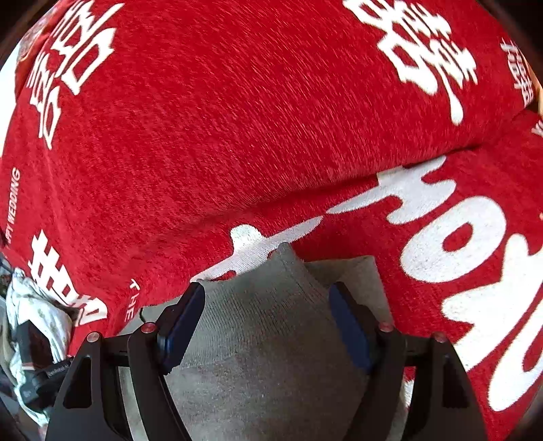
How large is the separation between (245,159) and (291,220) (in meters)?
0.10

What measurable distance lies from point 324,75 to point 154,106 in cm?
14.9

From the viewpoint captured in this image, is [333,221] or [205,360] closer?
[205,360]

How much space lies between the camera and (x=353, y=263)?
0.15m

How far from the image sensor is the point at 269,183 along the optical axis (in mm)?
176

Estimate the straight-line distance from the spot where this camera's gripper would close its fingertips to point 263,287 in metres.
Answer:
0.04

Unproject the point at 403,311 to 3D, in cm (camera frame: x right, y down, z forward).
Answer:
(10.1, 5.9, 12.1)

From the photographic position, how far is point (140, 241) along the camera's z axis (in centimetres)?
23.0

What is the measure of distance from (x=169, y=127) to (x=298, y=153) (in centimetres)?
11.5

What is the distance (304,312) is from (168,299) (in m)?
0.21

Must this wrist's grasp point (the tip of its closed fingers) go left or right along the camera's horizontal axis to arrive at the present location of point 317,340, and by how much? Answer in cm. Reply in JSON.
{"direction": "right", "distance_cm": 3.2}

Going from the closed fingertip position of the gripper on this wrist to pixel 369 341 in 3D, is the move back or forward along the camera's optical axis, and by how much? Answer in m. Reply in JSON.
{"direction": "back", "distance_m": 0.064}

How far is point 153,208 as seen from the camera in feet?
0.64

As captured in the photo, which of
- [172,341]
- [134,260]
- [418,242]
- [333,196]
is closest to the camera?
[172,341]

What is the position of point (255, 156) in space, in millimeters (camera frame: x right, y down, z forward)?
(-9, -60, 160)

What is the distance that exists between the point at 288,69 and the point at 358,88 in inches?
2.36

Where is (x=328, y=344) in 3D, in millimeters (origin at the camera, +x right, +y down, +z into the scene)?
(39, 71, 113)

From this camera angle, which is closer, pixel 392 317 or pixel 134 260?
pixel 392 317

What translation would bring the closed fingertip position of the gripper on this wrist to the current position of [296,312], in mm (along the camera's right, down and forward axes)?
(20, 21, 10)

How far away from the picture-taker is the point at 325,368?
0.10 metres

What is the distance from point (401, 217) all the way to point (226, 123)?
0.18 metres

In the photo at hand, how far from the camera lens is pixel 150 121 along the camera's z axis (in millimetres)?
151

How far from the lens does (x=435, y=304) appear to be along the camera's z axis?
0.11 m

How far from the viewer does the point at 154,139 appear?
6.25 inches

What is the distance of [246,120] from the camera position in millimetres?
148

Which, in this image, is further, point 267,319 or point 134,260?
point 134,260

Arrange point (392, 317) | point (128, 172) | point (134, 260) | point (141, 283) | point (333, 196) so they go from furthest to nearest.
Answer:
point (141, 283) > point (134, 260) > point (333, 196) > point (128, 172) > point (392, 317)
